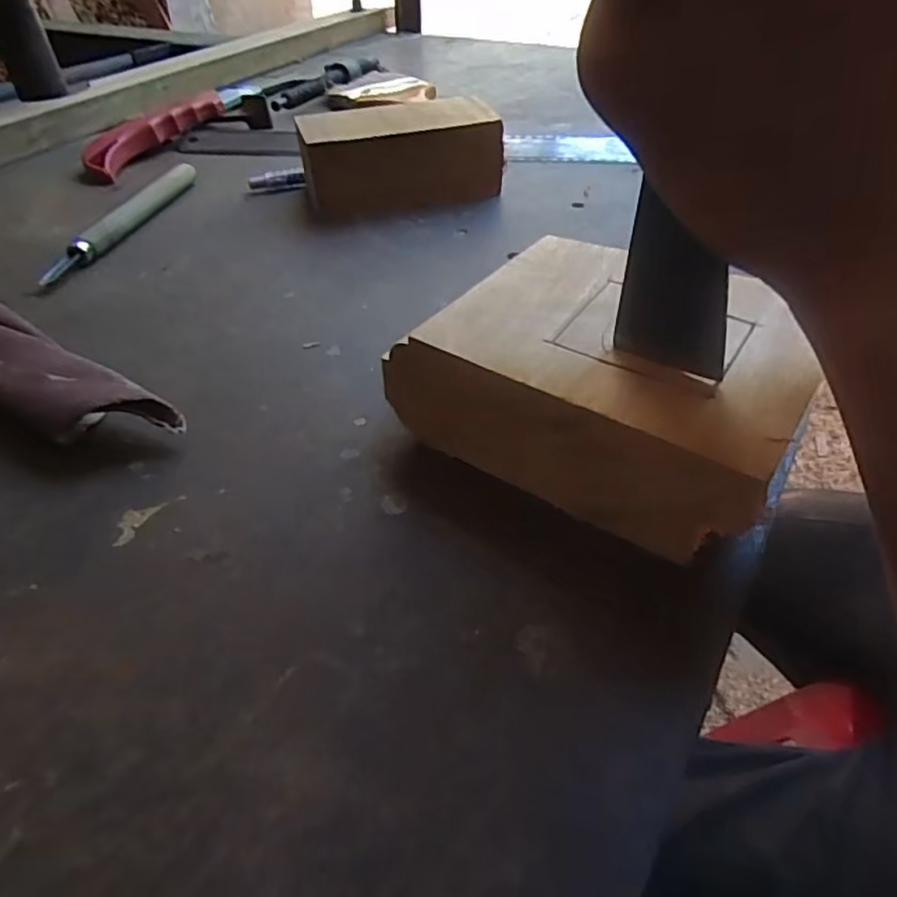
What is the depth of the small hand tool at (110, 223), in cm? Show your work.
Edges: (37, 284), (195, 168)
Physical size across the line of sight ≈ 10.1 cm
Size in the image = √((195 − 37)² + (284 − 168)²) = 196 px
Focal length ≈ 620 px
Depth = focal length × physical size ÷ size in the image = 620 × 10.1 ÷ 196 = 31.9 cm
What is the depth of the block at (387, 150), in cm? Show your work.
Edges: (302, 167), (503, 143)
Physical size across the line of sight ≈ 10.7 cm
Size in the image = √((503 − 302)² + (167 − 143)²) = 202 px
Depth = focal length × physical size ÷ size in the image = 620 × 10.7 ÷ 202 = 32.8 cm
